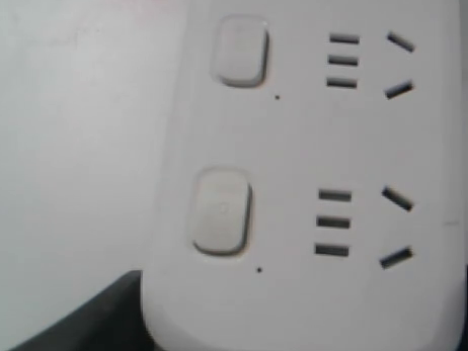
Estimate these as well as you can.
open gripper how much for the switch at pixel (242,34)? Use m. approximately 0.012 m
Find the distance between the switch at pixel (242,34) and the camera. Use m. approximately 0.114 m
